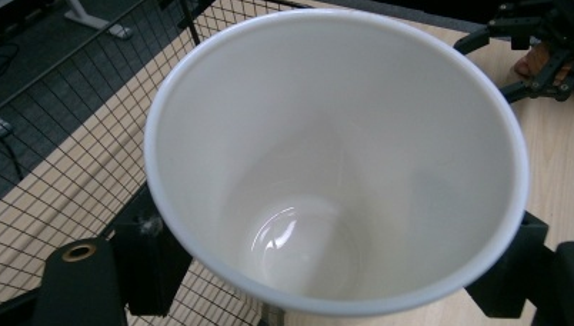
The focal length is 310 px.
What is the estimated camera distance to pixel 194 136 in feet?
0.212

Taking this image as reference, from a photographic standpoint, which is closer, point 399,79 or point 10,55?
point 399,79

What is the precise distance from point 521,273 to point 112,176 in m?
0.379

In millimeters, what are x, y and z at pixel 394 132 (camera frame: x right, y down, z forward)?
(27, -8, 79)

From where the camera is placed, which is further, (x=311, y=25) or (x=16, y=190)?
(x=16, y=190)

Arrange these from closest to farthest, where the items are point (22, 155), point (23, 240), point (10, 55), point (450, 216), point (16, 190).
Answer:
point (450, 216)
point (23, 240)
point (16, 190)
point (22, 155)
point (10, 55)

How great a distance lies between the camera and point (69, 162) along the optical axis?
0.372m

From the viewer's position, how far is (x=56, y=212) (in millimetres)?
334

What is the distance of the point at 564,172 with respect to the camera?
32.8 centimetres

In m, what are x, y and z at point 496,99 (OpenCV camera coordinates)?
(0.037, -0.011, 0.055)

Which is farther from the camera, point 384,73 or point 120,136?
point 120,136

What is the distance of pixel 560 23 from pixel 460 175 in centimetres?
38.0

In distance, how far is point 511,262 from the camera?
0.216ft

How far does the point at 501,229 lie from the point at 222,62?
58 mm

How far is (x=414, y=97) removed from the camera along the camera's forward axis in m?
0.069

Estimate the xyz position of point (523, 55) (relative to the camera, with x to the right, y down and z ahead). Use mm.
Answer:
(329, -150, 429)

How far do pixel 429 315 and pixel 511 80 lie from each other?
0.326 metres

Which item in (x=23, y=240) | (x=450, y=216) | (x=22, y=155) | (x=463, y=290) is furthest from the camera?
(x=22, y=155)

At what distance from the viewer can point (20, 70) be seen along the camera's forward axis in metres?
1.616

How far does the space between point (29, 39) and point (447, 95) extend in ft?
7.859

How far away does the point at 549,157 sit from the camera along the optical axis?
1.109 feet

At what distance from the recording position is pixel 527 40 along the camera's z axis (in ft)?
1.164

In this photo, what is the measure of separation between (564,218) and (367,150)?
1.077 ft
